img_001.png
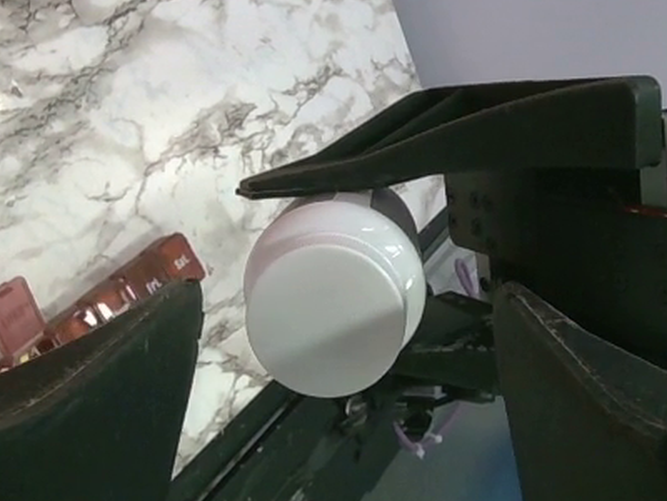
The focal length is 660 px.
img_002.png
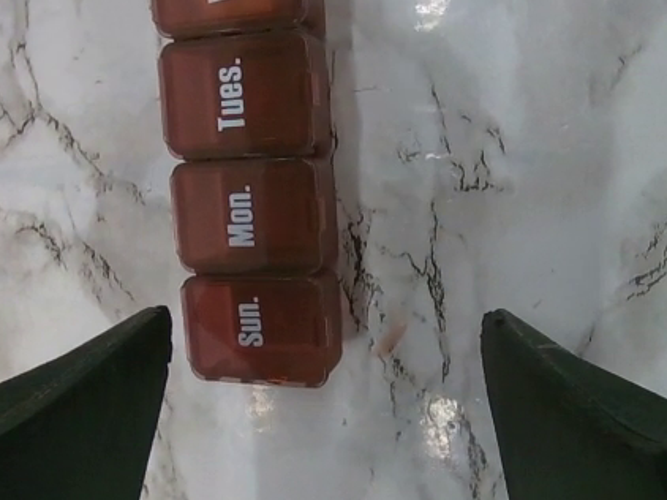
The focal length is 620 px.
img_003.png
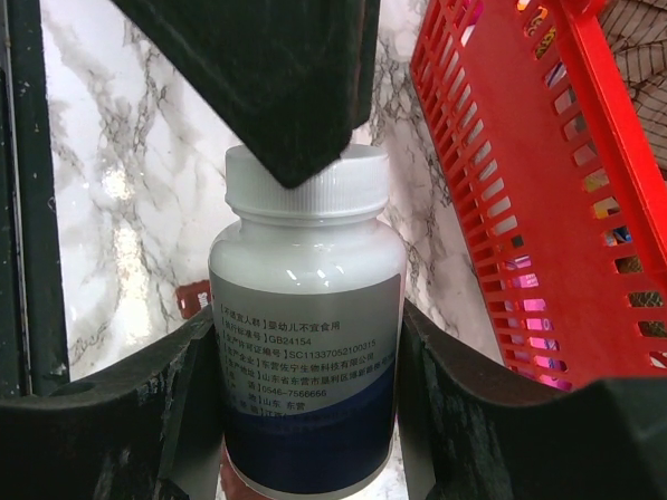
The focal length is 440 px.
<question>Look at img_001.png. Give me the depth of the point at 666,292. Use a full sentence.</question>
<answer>Along the camera's viewing axis, the point at 666,292 is 0.168 metres out.</answer>
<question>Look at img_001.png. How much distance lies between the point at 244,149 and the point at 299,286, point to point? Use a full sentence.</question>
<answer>In the real scene, the point at 244,149 and the point at 299,286 are separated by 0.414 metres, point to point.</answer>
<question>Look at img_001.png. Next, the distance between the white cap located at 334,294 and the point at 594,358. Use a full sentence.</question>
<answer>The Euclidean distance from the white cap located at 334,294 to the point at 594,358 measures 0.073 metres.</answer>
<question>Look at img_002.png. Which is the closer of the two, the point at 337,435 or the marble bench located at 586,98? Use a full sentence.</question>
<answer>The nearer to the camera, of the point at 337,435 and the marble bench located at 586,98, is the marble bench located at 586,98.</answer>
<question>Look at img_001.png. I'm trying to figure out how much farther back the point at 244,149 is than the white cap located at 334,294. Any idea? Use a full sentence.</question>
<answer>The distance from the camera to the point at 244,149 exceeds that to the white cap located at 334,294 by 0.398 metres.</answer>
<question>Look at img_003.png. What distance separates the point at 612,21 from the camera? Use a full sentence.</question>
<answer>The point at 612,21 appears at a camera distance of 0.214 metres.</answer>
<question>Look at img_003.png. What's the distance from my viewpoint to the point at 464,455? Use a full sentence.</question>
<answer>The point at 464,455 has a depth from the camera of 0.068 metres.</answer>
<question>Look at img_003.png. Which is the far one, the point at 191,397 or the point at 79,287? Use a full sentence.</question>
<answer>Of the point at 191,397 and the point at 79,287, the one with the larger depth is the point at 79,287.</answer>
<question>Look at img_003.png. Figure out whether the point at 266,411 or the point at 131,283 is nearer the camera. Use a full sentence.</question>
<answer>Checking the point at 131,283 against the point at 266,411, the one with less depth is the point at 266,411.</answer>
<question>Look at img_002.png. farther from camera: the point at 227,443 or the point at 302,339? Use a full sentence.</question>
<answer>Depth comparison of the point at 227,443 and the point at 302,339: the farther is the point at 227,443.</answer>
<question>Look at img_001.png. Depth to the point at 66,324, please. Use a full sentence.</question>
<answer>The estimated depth of the point at 66,324 from the camera is 0.397 metres.</answer>
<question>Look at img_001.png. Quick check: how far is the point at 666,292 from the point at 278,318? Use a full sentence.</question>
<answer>Measured in 3D, the distance from the point at 666,292 to the point at 278,318 is 0.101 metres.</answer>
